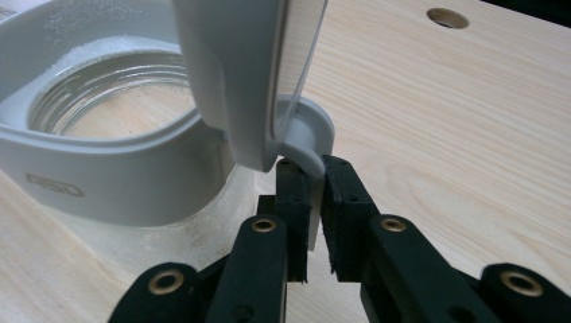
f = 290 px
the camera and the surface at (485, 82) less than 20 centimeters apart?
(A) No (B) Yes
A
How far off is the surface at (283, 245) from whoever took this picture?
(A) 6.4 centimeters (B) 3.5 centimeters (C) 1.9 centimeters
A
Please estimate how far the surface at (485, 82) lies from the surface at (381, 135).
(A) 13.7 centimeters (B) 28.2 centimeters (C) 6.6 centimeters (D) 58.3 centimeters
A
